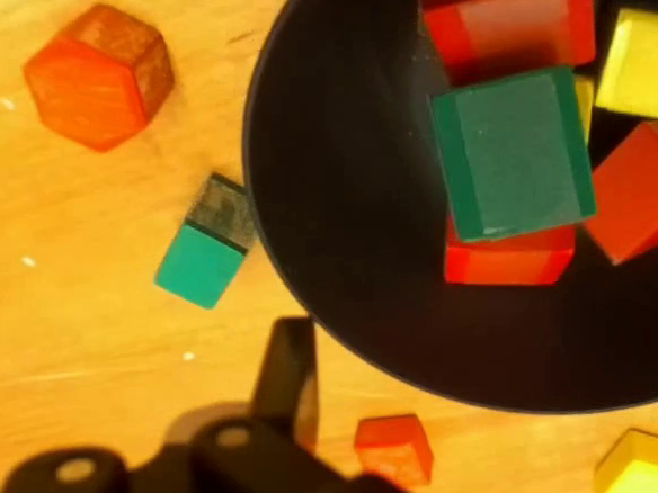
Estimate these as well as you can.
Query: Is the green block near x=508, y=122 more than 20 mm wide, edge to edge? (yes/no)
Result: Yes.
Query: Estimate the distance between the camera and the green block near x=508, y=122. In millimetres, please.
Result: 202
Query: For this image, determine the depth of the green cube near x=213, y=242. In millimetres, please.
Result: 281
